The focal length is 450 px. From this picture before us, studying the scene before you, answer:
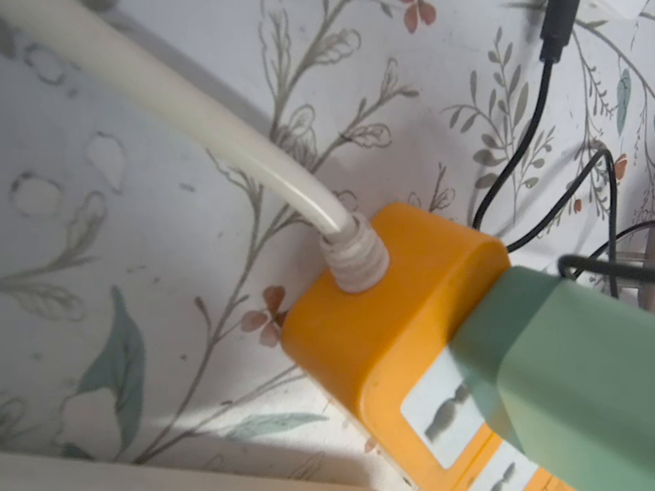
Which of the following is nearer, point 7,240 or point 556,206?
point 7,240

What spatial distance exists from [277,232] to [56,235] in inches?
1.51

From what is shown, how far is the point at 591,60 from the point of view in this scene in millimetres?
146

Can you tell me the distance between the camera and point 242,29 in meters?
0.084

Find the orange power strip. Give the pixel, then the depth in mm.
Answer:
(409,309), 88 mm

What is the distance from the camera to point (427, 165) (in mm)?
116

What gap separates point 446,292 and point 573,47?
0.325 ft

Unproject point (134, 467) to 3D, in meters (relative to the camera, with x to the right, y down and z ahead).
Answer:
(-0.037, 0.041, 0.088)

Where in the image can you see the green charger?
(597, 392)

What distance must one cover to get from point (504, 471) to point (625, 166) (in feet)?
0.419

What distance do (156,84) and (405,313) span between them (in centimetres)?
5.6

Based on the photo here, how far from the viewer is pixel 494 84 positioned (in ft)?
0.403

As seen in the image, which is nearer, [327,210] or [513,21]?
[327,210]

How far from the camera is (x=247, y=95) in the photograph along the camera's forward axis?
88 mm

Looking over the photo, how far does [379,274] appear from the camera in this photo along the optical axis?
9.5 cm

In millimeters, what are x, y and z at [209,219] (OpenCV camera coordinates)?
(-22, -4, 89)

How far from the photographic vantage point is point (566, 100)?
0.142m

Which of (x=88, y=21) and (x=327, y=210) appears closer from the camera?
(x=88, y=21)

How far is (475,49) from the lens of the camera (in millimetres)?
116
